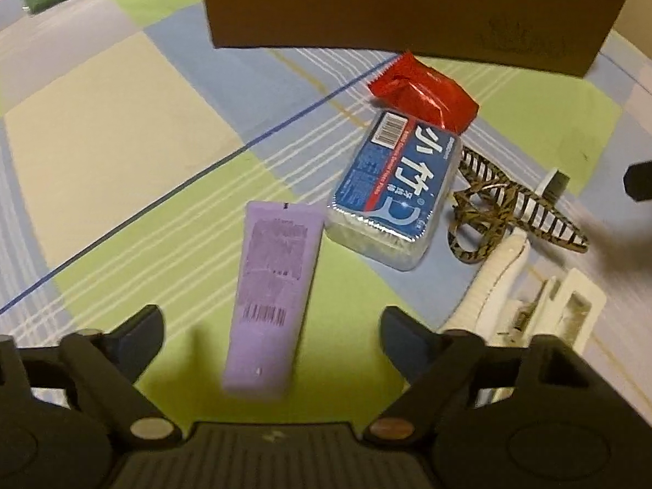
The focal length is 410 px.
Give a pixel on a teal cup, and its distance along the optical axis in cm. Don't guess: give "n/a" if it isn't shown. n/a
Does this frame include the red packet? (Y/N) Y
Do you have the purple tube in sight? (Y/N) Y
